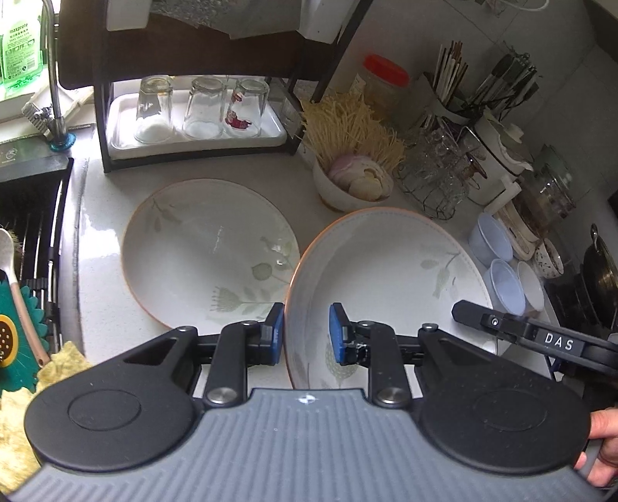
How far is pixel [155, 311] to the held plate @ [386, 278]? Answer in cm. Approximately 20.7 cm.
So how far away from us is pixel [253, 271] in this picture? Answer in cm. Approximately 31.7 cm.
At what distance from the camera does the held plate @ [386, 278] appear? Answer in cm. Approximately 20.6 cm.
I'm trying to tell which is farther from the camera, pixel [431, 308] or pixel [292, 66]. Pixel [292, 66].
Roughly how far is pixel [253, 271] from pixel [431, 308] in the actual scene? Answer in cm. Approximately 19.2 cm.
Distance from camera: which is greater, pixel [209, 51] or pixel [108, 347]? Pixel [209, 51].
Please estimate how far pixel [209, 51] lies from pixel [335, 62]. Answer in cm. Approximately 16.7 cm.
